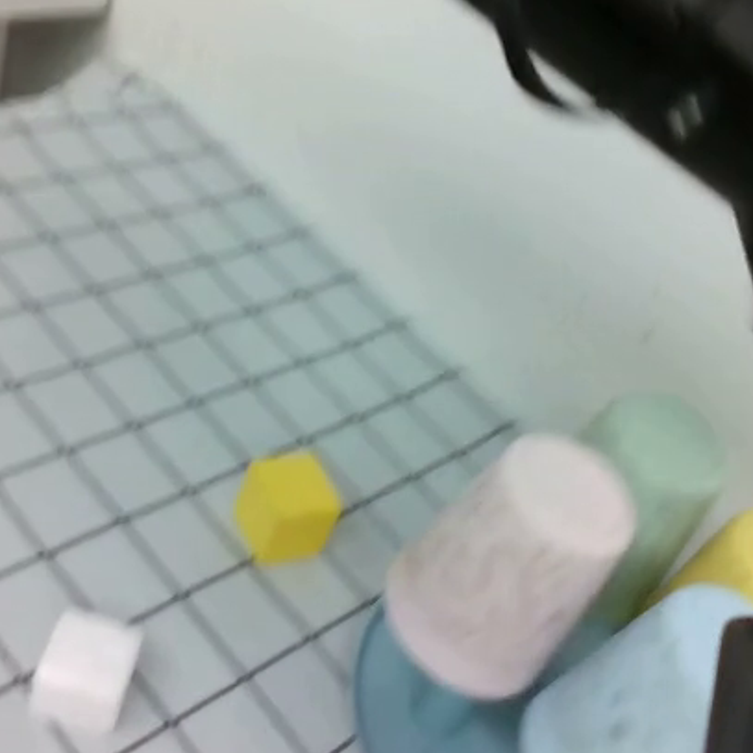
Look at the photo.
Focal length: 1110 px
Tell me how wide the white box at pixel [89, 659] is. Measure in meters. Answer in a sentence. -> A gripper closing on the white box at pixel [89, 659] needs an opening of about 0.033 metres.
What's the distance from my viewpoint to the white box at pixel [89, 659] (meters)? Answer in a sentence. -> In this image, the depth of the white box at pixel [89, 659] is roughly 0.419 metres.
